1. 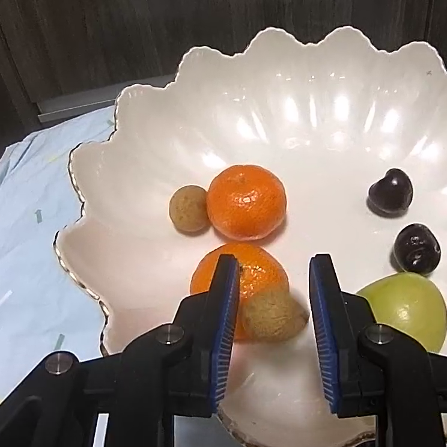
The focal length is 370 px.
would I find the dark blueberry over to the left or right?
Right.

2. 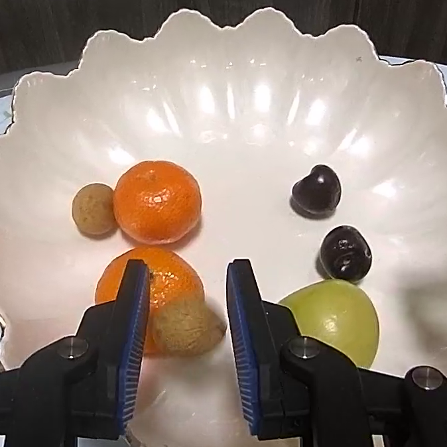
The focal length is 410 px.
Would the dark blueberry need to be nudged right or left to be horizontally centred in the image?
Left.

